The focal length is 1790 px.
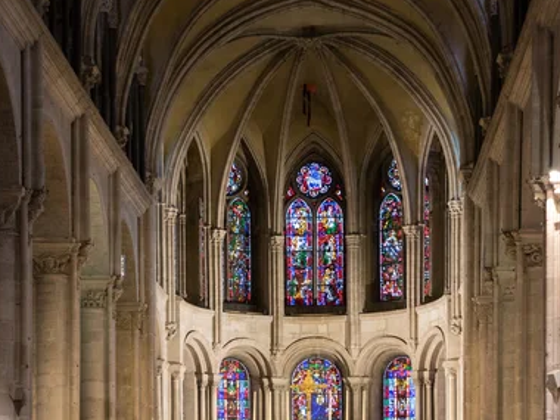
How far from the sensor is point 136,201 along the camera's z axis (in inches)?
1726

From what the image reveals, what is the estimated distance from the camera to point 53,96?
32766 mm

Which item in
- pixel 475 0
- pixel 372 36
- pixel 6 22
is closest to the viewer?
pixel 6 22

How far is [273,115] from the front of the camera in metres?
55.6

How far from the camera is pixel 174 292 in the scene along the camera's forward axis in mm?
50877

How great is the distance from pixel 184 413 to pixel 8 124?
26430 millimetres

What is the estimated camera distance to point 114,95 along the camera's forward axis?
40.2 meters

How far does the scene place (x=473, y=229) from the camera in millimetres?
43998

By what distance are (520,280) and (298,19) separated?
60.5 ft

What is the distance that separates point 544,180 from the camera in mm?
29321

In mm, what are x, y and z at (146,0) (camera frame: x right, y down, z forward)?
(-3033, -4759, 40813)

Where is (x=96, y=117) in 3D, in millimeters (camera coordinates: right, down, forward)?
(-3734, -1889, 36512)

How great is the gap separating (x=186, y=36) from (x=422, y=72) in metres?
7.41

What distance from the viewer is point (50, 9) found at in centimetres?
3366

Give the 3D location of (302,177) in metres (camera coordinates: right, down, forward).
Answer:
(0.73, -1.04, 57.48)

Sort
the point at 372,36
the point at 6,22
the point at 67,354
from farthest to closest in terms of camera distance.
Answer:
the point at 372,36, the point at 67,354, the point at 6,22

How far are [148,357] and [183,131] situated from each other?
782cm

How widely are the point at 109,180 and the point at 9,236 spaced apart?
11.0 metres

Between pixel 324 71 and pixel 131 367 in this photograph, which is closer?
pixel 131 367

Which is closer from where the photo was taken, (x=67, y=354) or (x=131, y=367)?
(x=67, y=354)

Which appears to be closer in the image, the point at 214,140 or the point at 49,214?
the point at 49,214

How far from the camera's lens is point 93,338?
1527 inches

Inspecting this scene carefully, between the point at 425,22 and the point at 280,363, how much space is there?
14.6m
